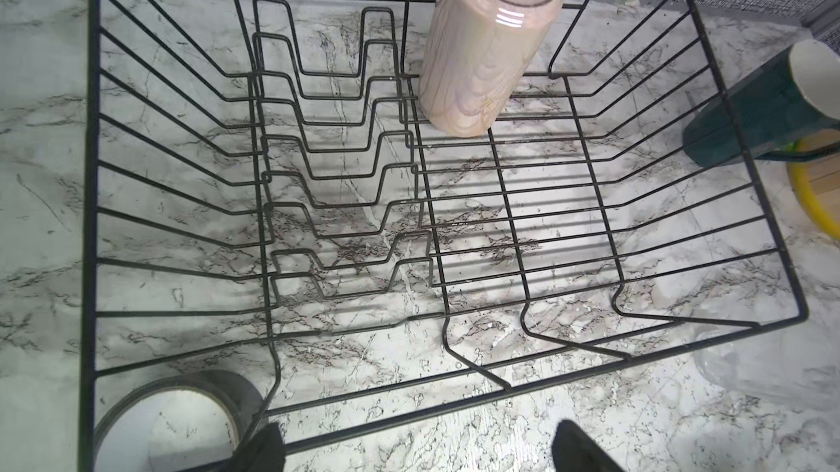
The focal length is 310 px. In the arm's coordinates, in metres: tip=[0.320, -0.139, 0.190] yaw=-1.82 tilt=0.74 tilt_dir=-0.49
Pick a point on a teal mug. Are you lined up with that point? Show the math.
Teal mug: at (773, 94)
Spot straight below the gripper: (369, 376)
Gap right in the image ~ 0.367 m
Gap up in the image ~ 0.243 m
Image right, in the arm's axes = (cos(yaw), sin(yaw)) = (cos(-1.82), sin(-1.82)) = (-0.247, -0.969)
Image up, in the arm's axes = (-sin(yaw), cos(yaw)) = (0.969, -0.247)
Move = gap right * image right + gap up * image up = 0.367 * (-0.247, -0.969) + 0.243 * (0.969, -0.247) = (0.145, -0.416) m
New position = tip + move = (0.320, -0.139) + (0.145, -0.416) = (0.465, -0.555) m
Distance to move = sqrt(0.145**2 + (-0.416)**2) = 0.441 m
Lined up (within 0.02 m)? 0.441 >= 0.02, so no
